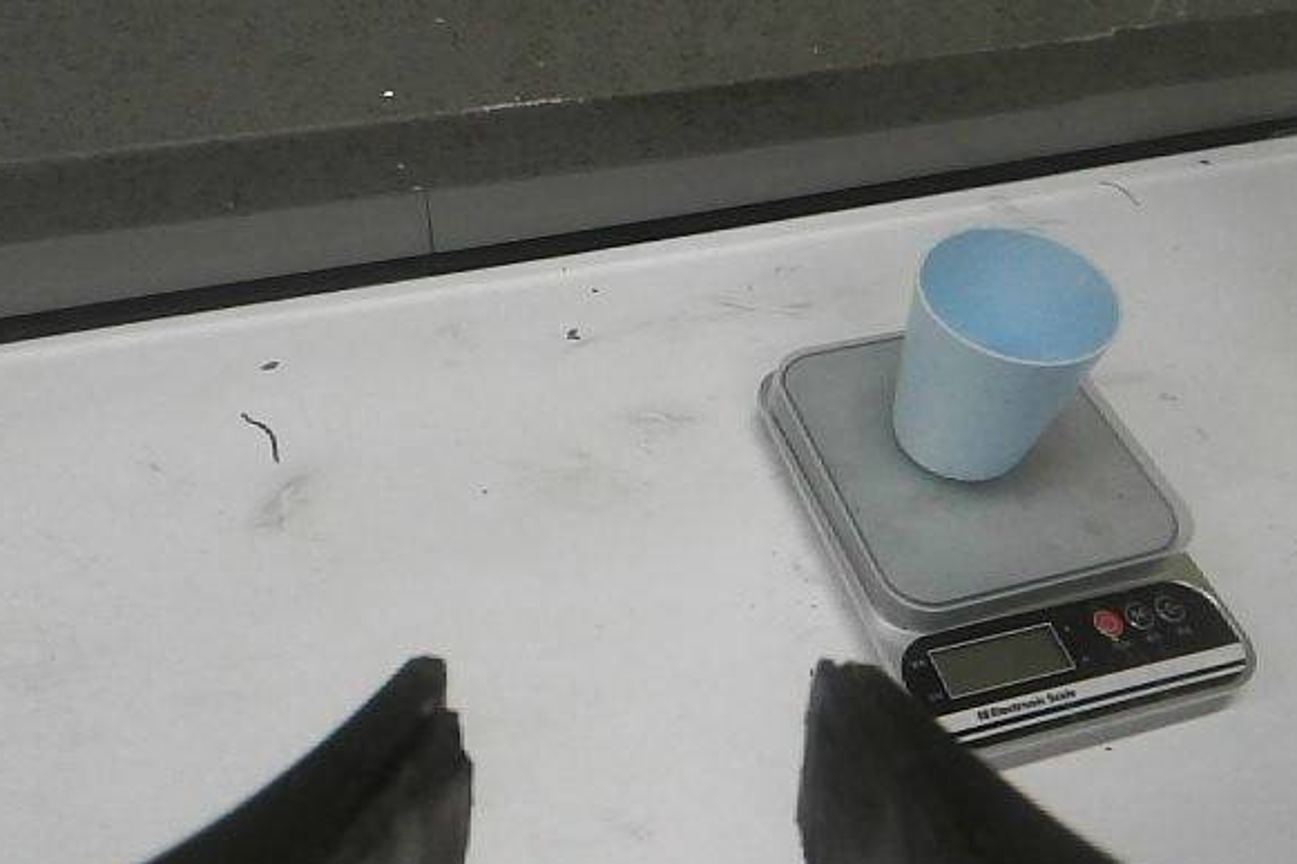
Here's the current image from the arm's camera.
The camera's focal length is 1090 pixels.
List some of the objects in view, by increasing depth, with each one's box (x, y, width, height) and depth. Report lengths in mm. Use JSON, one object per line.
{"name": "silver digital scale", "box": [761, 335, 494, 431], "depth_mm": 439}
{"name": "light blue cup", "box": [893, 228, 228, 252], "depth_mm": 451}

